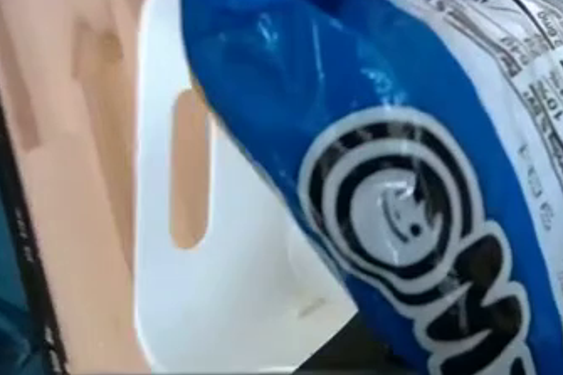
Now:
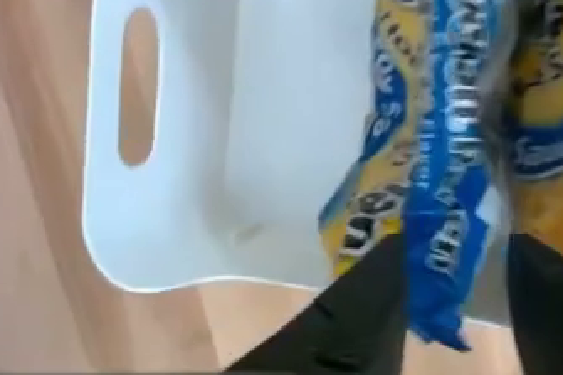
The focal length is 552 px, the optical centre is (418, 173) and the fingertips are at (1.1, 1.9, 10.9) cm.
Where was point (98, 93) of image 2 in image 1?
[146, 182]
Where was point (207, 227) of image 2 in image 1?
[269, 302]
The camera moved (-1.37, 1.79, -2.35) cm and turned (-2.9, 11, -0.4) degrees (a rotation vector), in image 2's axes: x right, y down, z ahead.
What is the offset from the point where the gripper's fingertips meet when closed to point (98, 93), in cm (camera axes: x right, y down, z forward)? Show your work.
Match in image 1: (146, 182)
Lens distortion: small
Without the rotation = (146, 182) rotated by (2.9, -11, 0.4) degrees = (-2, 151)
Shift in x = -2 - 98 = -100 px
Pixels from centre = -2 - 418 = -420 px
Depth = (focal length · move right - pixels from centre · move ahead) / shift = (552 · (-1.37) - (-420) · (-2.35)) / (-100) = (-756.24 - 987) / (-100) = -1743.24 / (-100) = 17.4 cm
Right of the camera = (x - centre x) · depth / focal length = (98 - 418) · 17.4 / 552 = -10.1 cm
Down from the camera = (y - centre y) · depth / focal length = (93 - 173) · 17.4 / 552 = -2.5 cm
From the fingertips = (right, down, depth) - fingertips = (-10.1, -2.5, 17.4) - (1.1, 1.9, 10.9) = (-11.2, -4.4, 6.5) cm
Between the fingers? no
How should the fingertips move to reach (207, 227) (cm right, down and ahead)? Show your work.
Match in image 1: (269, 302)
Lens distortion: small
Without the rotation = (269, 302) rotated by (2.9, -11, 0.4) degrees = (149, 280)
Shift in x = 149 - 207 = -58 px
Pixels from centre = 149 - 418 = -269 px
Depth = (focal length · move right - pixels from centre · move ahead) / shift = (552 · (-1.37) - (-269) · (-2.35)) / (-58) = (-756.24 - 632.15) / (-58) = -1388.39 / (-58) = 23.9 cm
Right of the camera = (x - centre x) · depth / focal length = (207 - 418) · 23.9 / 552 = -9.1 cm
Down from the camera = (y - centre y) · depth / focal length = (227 - 173) · 23.9 / 552 = 2.3 cm
From the fingertips = (right, down, depth) - fingertips = (-9.1, 2.3, 23.9) - (1.1, 1.9, 10.9) = (-10.2, 0.4, 13.0) cm
Between the fingers? no
